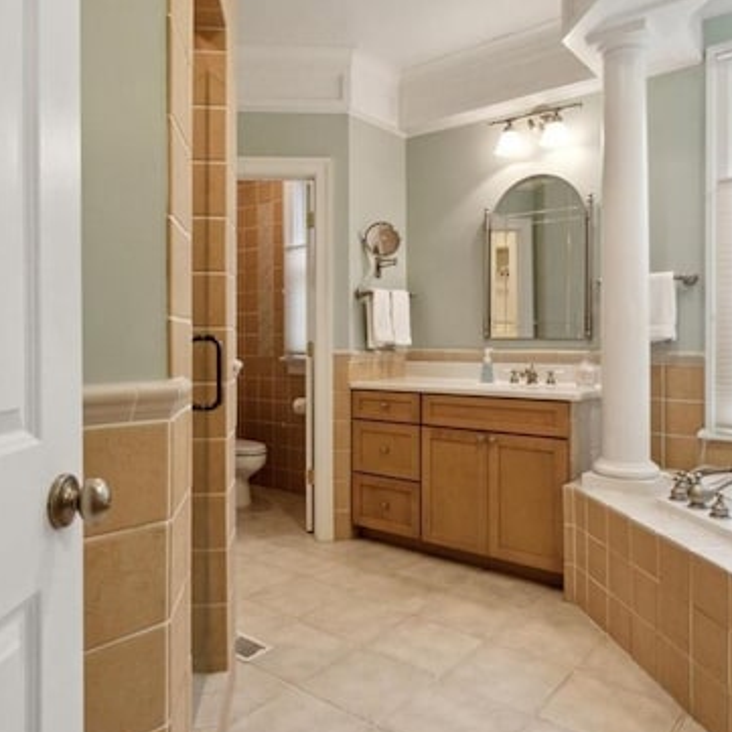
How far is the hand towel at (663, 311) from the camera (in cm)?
261.9
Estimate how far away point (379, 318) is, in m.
3.291
